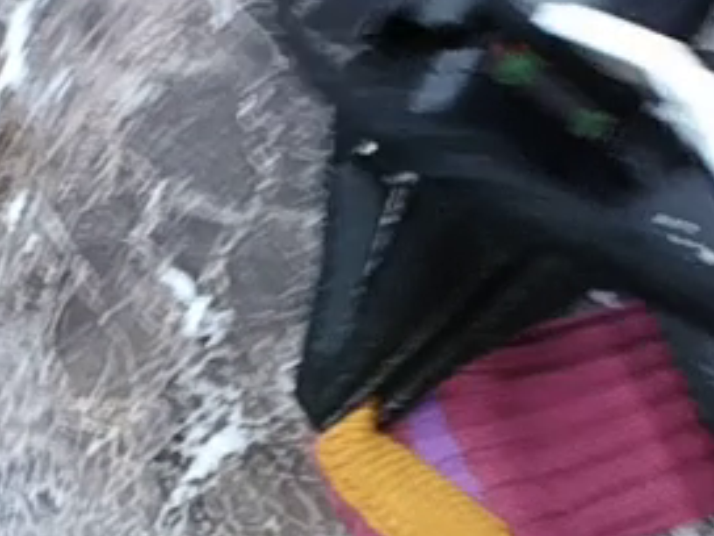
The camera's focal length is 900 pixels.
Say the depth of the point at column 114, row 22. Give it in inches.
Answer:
13.3 inches
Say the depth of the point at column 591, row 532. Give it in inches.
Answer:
8.1 inches
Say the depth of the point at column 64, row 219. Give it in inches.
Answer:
10.5 inches
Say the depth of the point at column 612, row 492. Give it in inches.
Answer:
8.4 inches
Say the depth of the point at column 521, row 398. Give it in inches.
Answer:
8.8 inches
